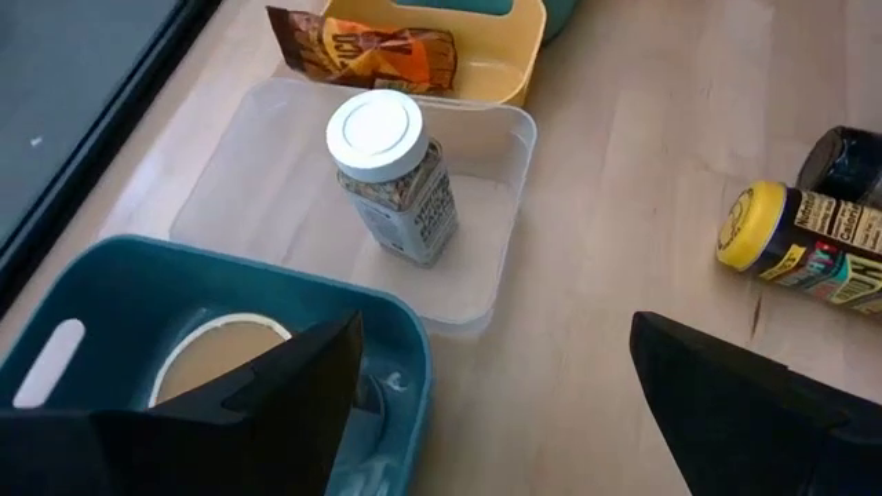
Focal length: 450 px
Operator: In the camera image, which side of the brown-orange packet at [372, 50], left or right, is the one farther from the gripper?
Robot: Left.
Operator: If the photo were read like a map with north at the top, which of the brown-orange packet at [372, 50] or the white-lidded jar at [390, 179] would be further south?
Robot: The white-lidded jar.
